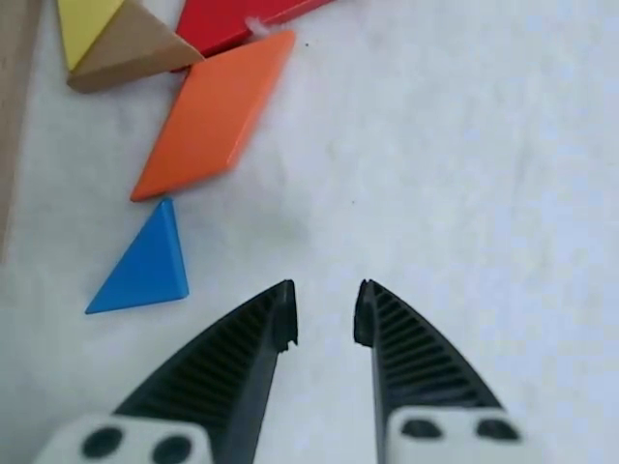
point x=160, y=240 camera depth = 0.152 metres
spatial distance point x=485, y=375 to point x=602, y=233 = 0.069 metres
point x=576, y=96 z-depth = 0.159 metres
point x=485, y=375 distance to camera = 0.169 metres
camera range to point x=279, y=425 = 0.167 metres
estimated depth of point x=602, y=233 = 0.165 metres
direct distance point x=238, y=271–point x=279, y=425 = 0.062 metres
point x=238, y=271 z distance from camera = 0.160 metres
